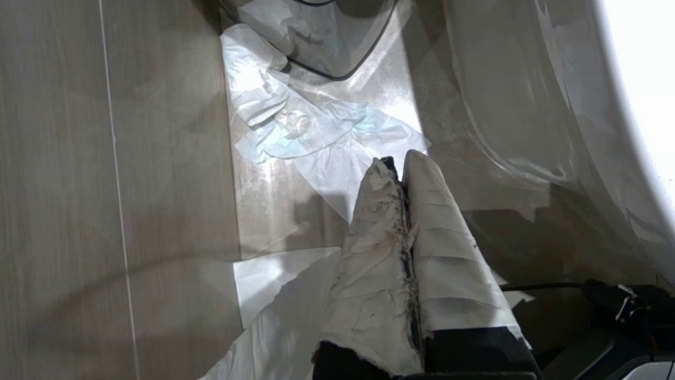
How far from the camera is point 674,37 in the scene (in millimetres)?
186

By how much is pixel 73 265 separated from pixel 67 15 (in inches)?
7.25

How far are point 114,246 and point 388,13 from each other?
47.9cm

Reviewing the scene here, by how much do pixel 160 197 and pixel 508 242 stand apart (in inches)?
18.91

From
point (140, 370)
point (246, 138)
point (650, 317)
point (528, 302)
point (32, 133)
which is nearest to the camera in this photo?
point (32, 133)

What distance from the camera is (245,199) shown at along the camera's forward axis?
0.653m

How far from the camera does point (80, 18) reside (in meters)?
0.337

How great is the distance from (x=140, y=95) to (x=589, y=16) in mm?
378

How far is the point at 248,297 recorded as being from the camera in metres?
0.628

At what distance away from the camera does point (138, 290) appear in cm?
38.6

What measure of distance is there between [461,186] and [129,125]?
1.464 ft

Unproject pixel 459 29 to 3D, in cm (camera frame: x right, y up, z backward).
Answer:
(17.9, 23.4, -60.8)

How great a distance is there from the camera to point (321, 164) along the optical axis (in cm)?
63.8

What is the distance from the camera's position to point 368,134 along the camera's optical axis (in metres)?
0.628

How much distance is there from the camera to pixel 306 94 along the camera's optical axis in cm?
62.3

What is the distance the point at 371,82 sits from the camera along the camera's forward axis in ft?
2.077

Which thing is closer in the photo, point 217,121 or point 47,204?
point 47,204

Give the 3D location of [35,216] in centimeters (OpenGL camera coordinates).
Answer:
(-19.3, -1.7, -28.0)

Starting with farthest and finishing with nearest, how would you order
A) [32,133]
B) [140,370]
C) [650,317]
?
[650,317], [140,370], [32,133]

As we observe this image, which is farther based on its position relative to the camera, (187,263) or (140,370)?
(187,263)

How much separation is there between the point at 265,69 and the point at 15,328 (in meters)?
0.445

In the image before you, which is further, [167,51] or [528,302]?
[528,302]

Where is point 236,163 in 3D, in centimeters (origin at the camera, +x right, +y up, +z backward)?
(-15.3, 4.1, -65.0)
